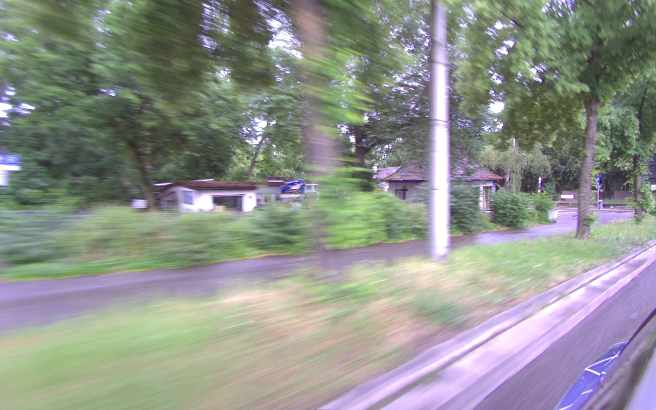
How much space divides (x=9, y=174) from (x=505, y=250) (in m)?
22.5

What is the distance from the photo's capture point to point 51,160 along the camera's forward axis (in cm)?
1927

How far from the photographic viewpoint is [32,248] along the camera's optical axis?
19.4 ft

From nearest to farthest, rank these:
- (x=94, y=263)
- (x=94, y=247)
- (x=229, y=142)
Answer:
1. (x=94, y=263)
2. (x=94, y=247)
3. (x=229, y=142)

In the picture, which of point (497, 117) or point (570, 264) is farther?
point (497, 117)

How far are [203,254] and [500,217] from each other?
15004mm

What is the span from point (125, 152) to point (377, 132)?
15208 mm

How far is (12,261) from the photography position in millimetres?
6364

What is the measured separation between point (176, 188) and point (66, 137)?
6.20 metres

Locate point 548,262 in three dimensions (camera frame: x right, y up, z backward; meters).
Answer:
(4.24, -1.12, -6.41)

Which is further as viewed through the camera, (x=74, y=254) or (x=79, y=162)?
(x=79, y=162)

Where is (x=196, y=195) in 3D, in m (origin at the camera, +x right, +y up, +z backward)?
(-6.63, 0.25, -17.70)

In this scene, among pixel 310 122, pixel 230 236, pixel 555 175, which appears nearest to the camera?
pixel 310 122

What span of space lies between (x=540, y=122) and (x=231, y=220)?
12.6 meters

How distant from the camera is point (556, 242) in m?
9.50

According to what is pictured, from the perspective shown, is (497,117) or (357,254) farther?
(497,117)

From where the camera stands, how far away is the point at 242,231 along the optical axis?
7913mm

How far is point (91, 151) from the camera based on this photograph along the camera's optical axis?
22.6 metres

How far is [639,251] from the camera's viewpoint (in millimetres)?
8930

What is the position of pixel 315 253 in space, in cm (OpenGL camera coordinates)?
(-19, -120, -815)

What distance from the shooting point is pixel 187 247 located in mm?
6574

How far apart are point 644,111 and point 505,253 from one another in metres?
16.6

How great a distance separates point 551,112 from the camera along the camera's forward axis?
13.4 meters
